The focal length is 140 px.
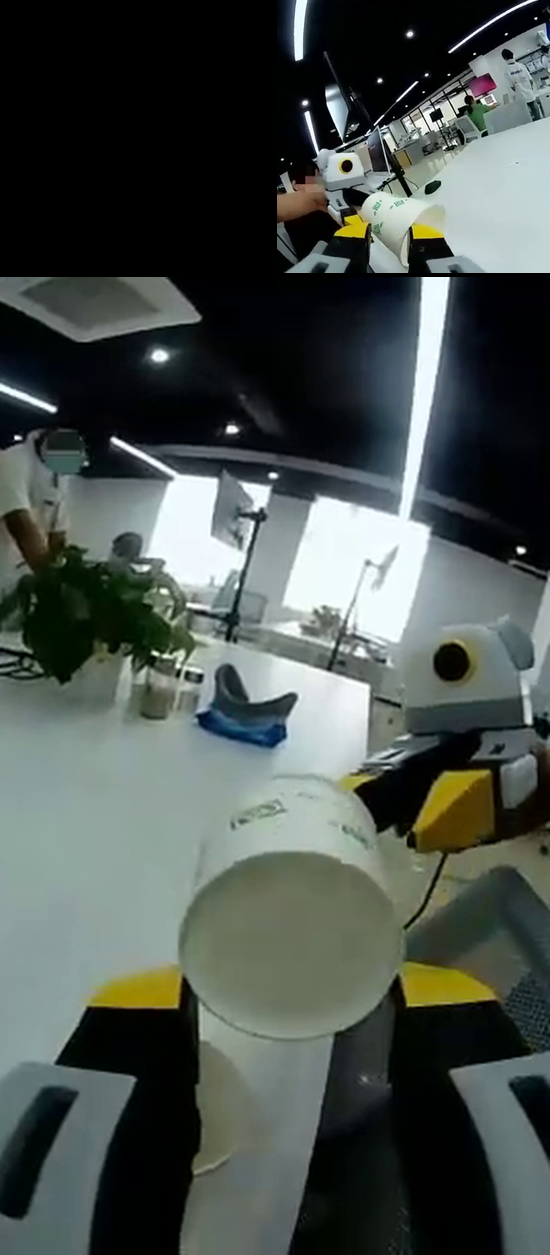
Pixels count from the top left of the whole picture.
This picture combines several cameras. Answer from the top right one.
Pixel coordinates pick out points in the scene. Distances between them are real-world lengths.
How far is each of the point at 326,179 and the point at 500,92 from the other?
4926mm

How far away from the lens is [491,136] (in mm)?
1040

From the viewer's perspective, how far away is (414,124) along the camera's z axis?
5816 mm

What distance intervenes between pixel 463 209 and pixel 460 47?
14.417 ft

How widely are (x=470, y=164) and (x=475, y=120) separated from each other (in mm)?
1742

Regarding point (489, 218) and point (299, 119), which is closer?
point (489, 218)

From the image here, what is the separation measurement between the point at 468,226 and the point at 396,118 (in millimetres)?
5681

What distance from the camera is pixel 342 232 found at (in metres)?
0.072

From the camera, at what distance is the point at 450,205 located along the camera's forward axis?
0.441 meters

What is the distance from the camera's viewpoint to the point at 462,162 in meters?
0.823

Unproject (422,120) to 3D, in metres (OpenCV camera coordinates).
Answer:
(0.380, -0.647, 5.790)

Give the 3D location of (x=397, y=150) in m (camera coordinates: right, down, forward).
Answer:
(-0.594, 0.521, 5.309)

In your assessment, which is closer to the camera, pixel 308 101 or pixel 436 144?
pixel 308 101

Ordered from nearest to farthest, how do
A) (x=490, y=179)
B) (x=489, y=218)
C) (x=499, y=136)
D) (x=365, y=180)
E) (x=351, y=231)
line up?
(x=351, y=231)
(x=365, y=180)
(x=489, y=218)
(x=490, y=179)
(x=499, y=136)

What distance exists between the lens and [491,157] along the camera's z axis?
65.7 centimetres

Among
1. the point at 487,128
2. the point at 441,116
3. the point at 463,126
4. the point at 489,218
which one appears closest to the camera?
the point at 489,218

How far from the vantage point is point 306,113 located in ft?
8.474

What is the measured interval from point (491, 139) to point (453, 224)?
32.12 inches

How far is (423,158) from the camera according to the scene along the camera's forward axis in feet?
17.883

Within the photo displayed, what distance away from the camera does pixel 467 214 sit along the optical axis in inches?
14.04

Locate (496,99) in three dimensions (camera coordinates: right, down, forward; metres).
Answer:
(1.792, -0.823, 2.589)

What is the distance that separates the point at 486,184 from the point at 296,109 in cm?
355.6

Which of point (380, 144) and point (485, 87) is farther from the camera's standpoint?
point (485, 87)
